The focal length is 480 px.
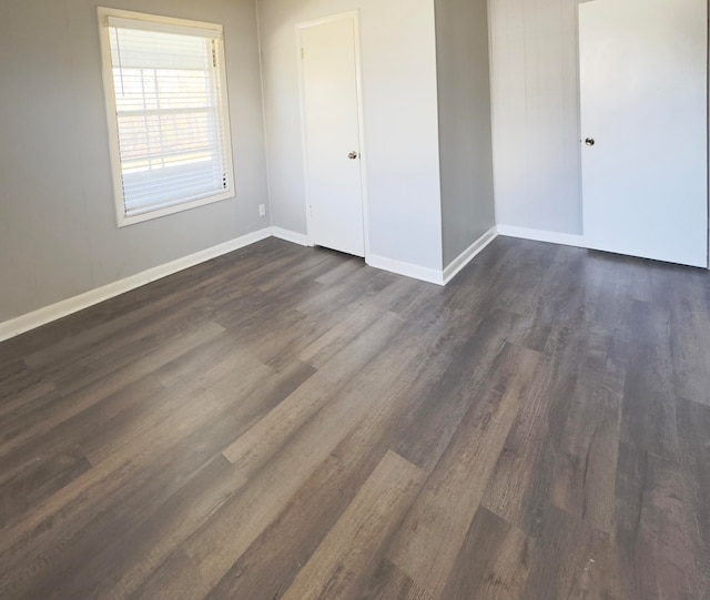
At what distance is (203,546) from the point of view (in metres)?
1.61

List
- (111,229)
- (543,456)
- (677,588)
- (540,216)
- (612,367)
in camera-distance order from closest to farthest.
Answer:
(677,588)
(543,456)
(612,367)
(111,229)
(540,216)

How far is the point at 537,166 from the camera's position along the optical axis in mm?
4504

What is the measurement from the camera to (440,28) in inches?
135

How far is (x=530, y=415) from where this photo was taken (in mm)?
2211

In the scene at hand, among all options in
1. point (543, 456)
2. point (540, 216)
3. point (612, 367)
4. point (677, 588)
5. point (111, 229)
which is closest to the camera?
point (677, 588)

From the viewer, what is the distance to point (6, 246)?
3.15 metres

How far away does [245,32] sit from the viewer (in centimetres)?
455

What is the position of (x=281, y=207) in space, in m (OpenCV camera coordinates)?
(-0.78, -0.98, 5.06)

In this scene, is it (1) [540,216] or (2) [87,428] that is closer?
(2) [87,428]

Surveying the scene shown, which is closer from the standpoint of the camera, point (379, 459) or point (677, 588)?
point (677, 588)

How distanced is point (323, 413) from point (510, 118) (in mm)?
3598

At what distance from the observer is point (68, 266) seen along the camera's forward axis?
11.6 ft

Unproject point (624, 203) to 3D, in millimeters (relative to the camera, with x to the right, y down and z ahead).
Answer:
(2236, -802, 3955)

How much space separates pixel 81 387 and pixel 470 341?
225cm

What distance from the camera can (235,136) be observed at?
15.2 feet

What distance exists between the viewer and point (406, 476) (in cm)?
188

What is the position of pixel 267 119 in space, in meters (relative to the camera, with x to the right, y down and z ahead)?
(-0.89, -1.85, 4.88)

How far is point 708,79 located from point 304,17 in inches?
126

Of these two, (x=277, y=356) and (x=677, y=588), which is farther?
(x=277, y=356)

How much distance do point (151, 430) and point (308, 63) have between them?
11.3 feet

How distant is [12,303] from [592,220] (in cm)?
457

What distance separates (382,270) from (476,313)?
3.65ft
